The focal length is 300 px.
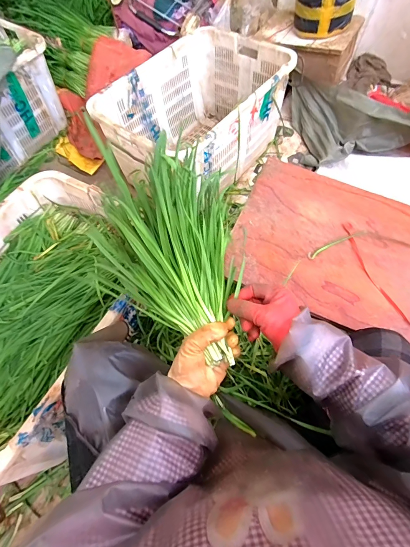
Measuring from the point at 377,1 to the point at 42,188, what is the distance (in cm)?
178.2

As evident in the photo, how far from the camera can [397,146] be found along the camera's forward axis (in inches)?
53.33

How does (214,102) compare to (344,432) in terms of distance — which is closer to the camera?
(344,432)

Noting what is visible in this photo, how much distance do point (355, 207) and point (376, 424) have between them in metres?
0.584

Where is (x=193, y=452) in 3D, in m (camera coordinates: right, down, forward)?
(-0.014, 0.224, 0.369)

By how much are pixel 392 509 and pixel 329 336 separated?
0.168 metres

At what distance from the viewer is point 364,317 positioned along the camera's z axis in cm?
61.9

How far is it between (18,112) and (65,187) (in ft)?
2.119

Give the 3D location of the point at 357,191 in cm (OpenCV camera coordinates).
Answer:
(40.4, -21.8, 78.3)

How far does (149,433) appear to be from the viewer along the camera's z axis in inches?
14.35

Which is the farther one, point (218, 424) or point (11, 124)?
point (11, 124)

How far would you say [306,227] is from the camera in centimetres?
71.7

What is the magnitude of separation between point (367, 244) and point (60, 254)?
0.784 meters

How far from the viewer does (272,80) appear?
3.384ft

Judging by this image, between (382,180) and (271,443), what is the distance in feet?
4.020

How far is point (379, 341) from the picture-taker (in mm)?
500

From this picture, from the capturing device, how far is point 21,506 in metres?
0.780

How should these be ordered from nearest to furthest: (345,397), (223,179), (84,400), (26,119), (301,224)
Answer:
(345,397), (84,400), (301,224), (223,179), (26,119)

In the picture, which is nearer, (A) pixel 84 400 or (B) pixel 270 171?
(A) pixel 84 400

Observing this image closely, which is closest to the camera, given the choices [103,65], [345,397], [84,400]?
[345,397]

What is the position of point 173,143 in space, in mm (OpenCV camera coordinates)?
(-155, -643, 1465)

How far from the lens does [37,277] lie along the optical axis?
0.767m

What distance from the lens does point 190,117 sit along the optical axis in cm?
149.0
